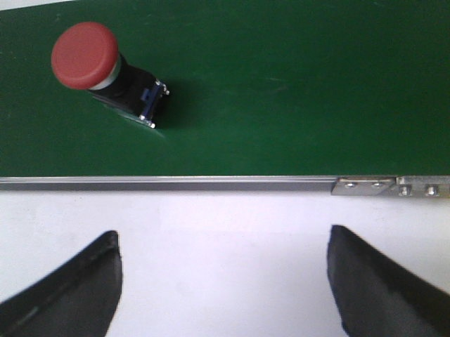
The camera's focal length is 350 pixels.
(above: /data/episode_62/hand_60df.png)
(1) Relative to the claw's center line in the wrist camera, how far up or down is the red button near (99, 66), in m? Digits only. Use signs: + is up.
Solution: +0.054
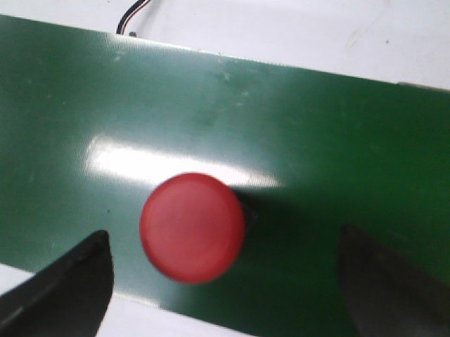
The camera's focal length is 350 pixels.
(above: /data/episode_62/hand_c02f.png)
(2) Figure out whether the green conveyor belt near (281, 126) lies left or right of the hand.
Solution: right
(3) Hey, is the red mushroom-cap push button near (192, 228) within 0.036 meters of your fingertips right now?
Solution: yes
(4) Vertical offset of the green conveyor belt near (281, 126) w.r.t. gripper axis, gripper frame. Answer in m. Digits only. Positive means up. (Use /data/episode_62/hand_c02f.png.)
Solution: +0.019
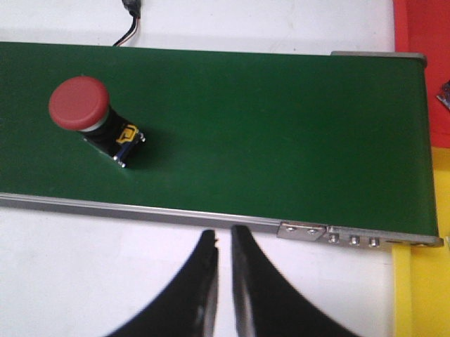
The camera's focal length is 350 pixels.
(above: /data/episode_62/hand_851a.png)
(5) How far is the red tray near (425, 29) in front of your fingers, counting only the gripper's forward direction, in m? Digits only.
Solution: 0.310
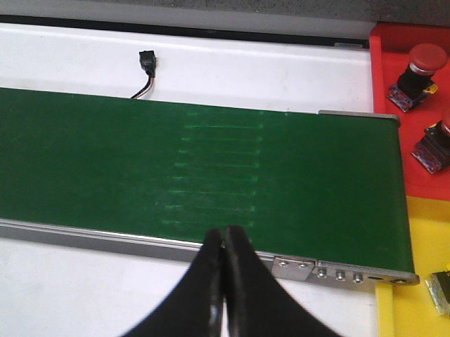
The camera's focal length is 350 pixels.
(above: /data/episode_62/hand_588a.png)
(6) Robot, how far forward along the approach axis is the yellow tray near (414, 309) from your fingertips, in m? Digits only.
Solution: 0.154
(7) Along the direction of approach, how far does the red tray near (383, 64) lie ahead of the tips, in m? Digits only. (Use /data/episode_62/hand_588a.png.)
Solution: 0.383
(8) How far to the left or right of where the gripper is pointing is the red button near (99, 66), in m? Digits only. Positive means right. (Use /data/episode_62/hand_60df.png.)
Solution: -0.065
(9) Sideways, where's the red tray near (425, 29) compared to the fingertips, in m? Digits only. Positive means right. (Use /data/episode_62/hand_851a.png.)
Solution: +0.215
